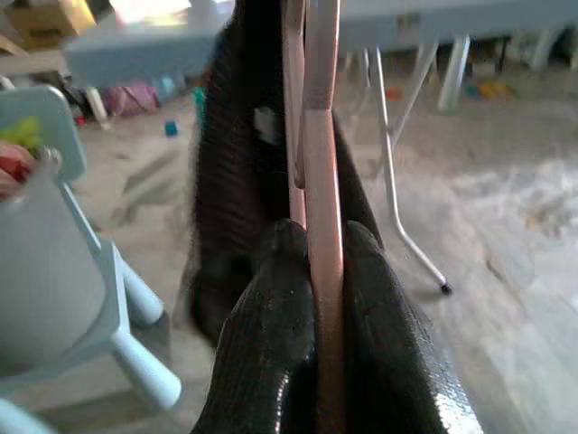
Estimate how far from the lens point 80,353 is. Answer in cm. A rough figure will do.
roughly 64 cm
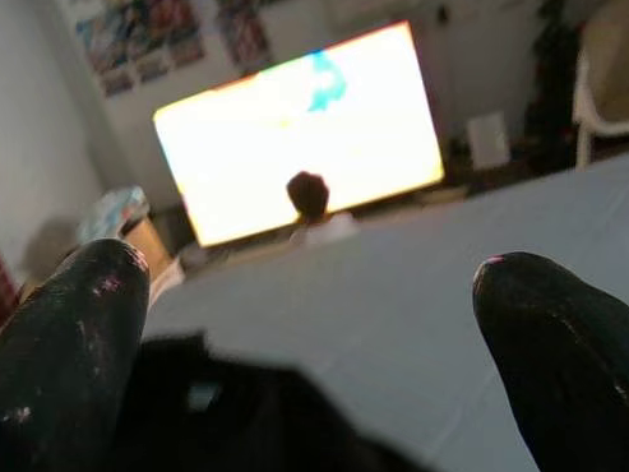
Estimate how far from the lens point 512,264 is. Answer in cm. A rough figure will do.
roughly 9 cm
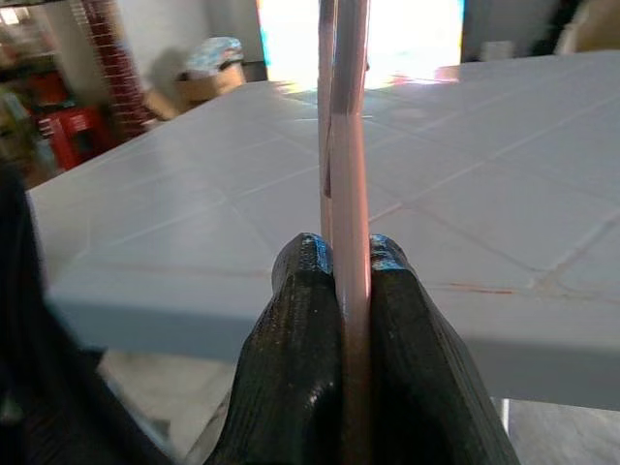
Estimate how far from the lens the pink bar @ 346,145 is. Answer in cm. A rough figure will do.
roughly 8 cm
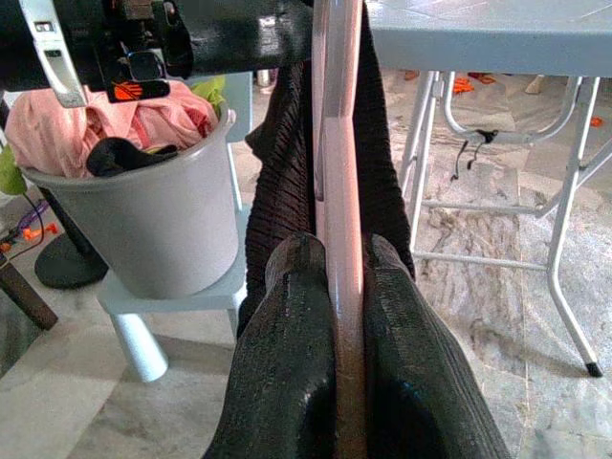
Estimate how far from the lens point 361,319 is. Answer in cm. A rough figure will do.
roughly 7 cm
